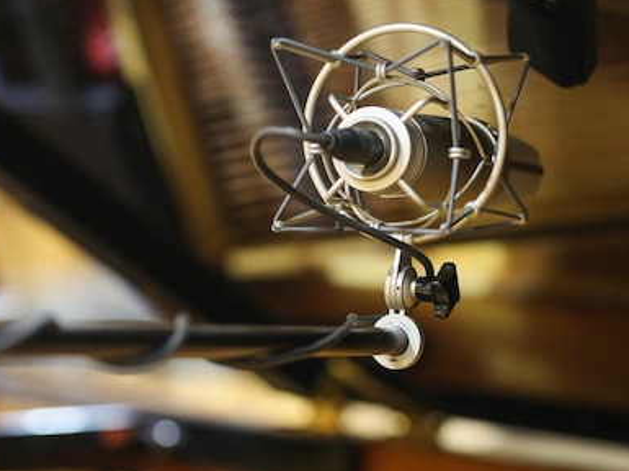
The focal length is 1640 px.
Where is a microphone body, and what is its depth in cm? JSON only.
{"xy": [422, 157], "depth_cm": 85.3}
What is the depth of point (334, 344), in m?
0.918
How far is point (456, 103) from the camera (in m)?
0.899
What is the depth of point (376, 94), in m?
0.912
